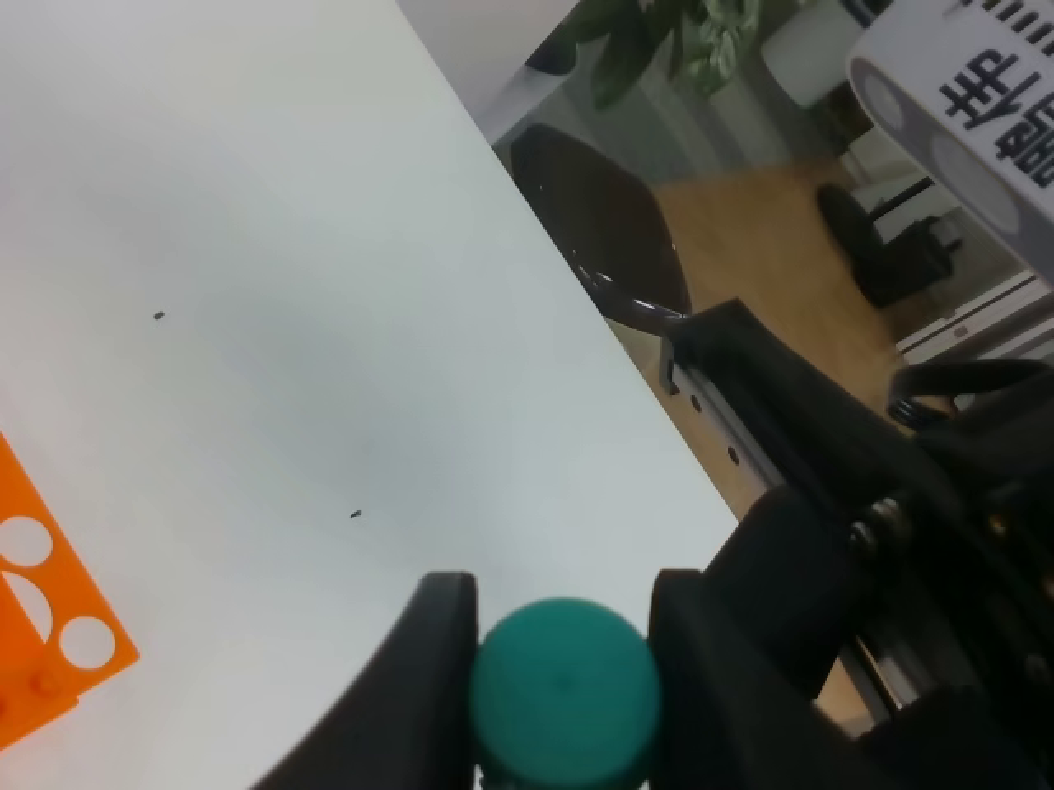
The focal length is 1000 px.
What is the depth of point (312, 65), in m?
0.463
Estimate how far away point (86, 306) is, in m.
0.329
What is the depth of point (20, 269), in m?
0.322
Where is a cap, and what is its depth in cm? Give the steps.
Pixel: (565, 695)
Endpoints: (470, 693), (659, 693)
Size in the image = 659 − 470 = 189 px
Physical size ≈ 2.0 cm
Depth = focal length × physical size ÷ size in the image = 1000 × 2.0 ÷ 189 = 10.6 cm
